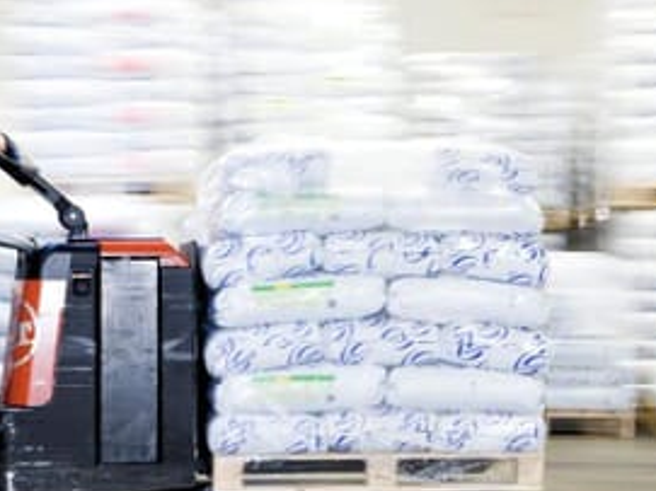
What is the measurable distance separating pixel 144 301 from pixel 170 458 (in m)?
0.48

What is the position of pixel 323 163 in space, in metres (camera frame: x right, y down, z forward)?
(-0.02, -0.26, 4.56)

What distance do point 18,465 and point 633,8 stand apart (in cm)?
384

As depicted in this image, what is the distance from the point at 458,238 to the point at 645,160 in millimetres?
2379

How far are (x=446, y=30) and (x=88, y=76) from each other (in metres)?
5.24

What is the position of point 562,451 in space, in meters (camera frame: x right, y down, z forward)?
(0.99, 0.86, 6.04)

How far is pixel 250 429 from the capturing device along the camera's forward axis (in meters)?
4.40

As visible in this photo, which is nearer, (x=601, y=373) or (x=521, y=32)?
(x=601, y=373)

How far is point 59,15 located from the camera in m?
6.31

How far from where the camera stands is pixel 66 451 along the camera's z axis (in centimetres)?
431

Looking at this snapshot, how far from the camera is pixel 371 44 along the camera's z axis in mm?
7102

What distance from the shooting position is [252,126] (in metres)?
6.99

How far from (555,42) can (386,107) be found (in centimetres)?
427

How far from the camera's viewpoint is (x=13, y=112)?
6429 mm

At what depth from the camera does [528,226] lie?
4657 millimetres

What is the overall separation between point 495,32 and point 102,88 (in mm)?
5348

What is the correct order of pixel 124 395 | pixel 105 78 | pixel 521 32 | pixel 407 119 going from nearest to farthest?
pixel 124 395 < pixel 105 78 < pixel 407 119 < pixel 521 32

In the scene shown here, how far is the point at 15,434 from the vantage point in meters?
4.31

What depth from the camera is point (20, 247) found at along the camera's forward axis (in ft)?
14.3

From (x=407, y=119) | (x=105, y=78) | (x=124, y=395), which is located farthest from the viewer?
(x=407, y=119)

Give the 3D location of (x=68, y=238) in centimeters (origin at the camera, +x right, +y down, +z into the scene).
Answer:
(-80, -2, 442)

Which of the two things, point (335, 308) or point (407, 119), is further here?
point (407, 119)
